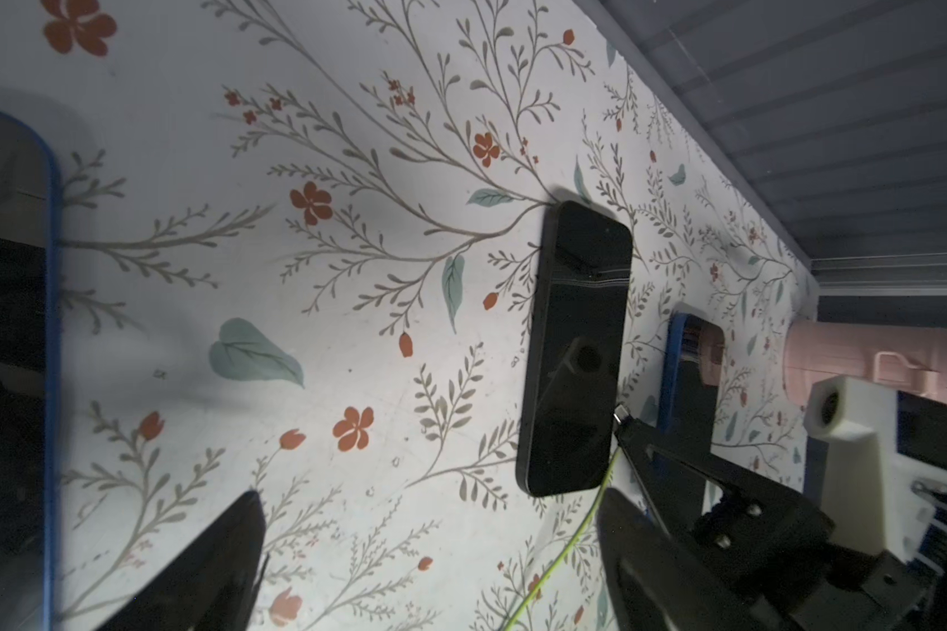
- the black phone near (586, 257) relative offset (hand frame): Right: 9.0 centimeters, then up: 1.0 centimeters, then forward: 13.7 centimeters.
